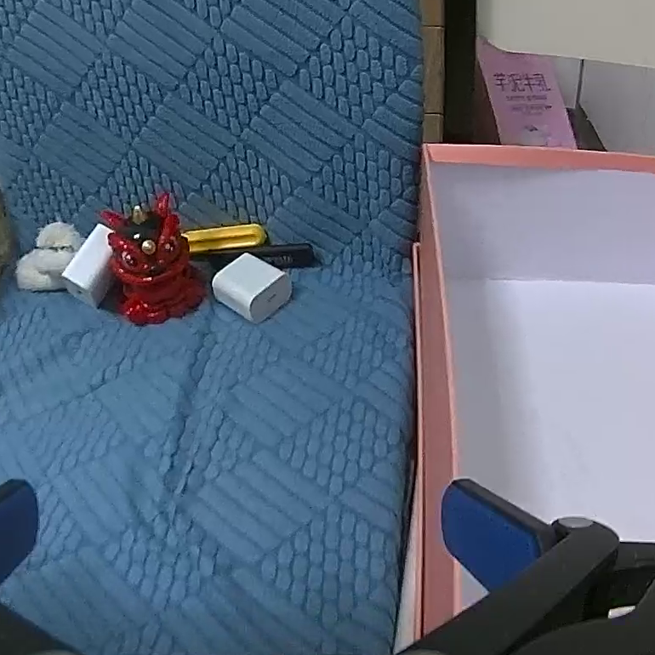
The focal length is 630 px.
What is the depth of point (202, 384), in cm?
42.7
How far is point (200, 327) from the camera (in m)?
0.461
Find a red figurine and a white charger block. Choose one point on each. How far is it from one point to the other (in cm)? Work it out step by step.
Red figurine: at (162, 286), depth ≈ 45.6 cm
White charger block: at (252, 286), depth ≈ 45.3 cm
Difference in the image plane ≈ 6.6 cm
Depth difference = 45.6 − 45.3 = 0.3 cm
Distance = √(difference in the image plane² + depth difference²) = √(6.6² + 0.3²) = 6.6 cm
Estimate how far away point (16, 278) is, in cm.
53.3
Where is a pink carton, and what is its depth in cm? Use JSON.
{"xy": [521, 87], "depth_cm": 102.3}
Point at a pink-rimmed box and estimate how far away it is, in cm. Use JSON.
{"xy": [648, 344], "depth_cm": 38.5}
